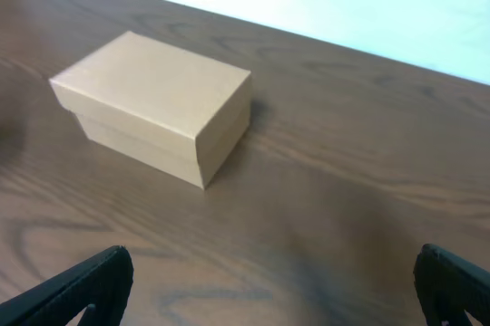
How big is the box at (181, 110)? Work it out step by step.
Physical span ≈ 22.1 cm
Edges: (74, 65), (240, 135)
Apparent span = √((240 - 74)² + (135 - 65)²) = 180 px
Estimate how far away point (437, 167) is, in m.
0.434
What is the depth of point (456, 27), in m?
0.540
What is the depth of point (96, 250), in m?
0.322
